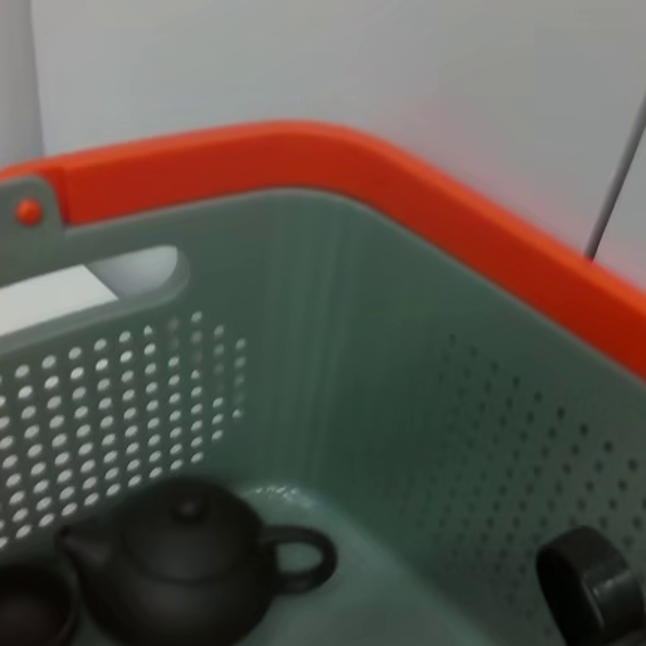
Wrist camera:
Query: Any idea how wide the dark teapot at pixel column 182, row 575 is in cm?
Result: 8.2 centimetres.
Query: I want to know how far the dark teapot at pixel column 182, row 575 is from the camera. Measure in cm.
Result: 35.6 centimetres.
